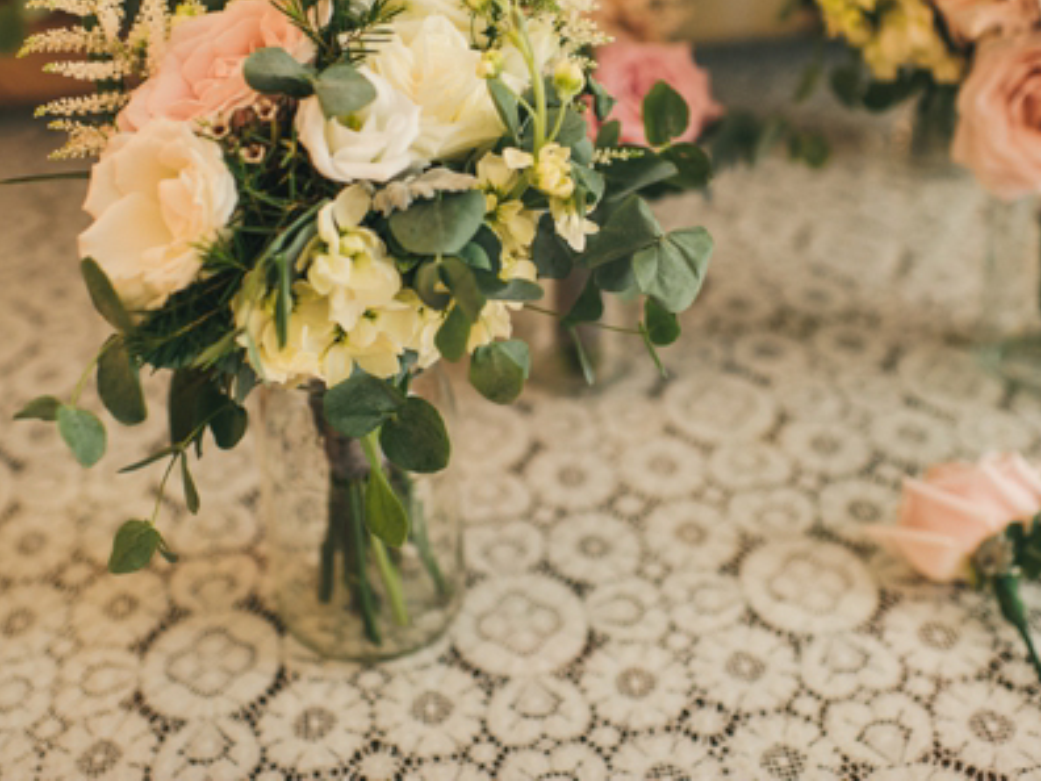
How much is the width of the white rose near (x=156, y=209)? Measure in cm. About 7.1 centimetres, judging by the image.
